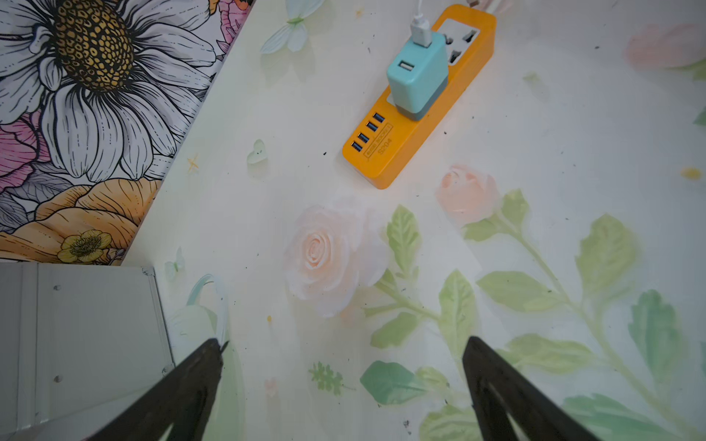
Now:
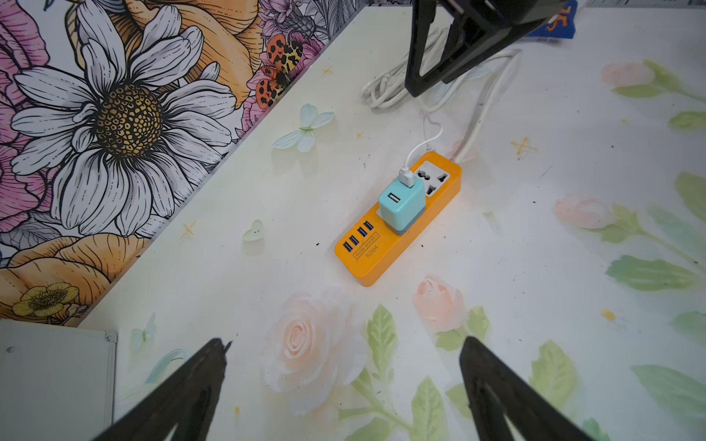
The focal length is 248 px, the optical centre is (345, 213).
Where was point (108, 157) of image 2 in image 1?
[87, 93]
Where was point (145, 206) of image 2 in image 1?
[145, 146]
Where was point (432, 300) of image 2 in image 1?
[459, 191]
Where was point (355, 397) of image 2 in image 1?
[380, 296]
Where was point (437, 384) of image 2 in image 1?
[466, 275]
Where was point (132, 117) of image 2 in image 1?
[95, 39]
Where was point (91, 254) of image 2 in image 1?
[109, 200]
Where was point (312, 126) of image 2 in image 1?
[302, 15]
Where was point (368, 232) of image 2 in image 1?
[379, 125]
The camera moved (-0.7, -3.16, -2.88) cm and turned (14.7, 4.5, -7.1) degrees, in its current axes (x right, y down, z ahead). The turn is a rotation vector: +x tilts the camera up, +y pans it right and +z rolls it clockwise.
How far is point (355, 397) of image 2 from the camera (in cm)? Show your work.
In image 1: (380, 296)
Lens distortion: small, but non-square pixels can throw off triangulation
Estimated depth ≈ 23.1 cm
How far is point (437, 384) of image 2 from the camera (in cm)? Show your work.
In image 1: (466, 275)
Lens distortion: small, but non-square pixels can throw off triangulation
Estimated depth ≈ 21.5 cm
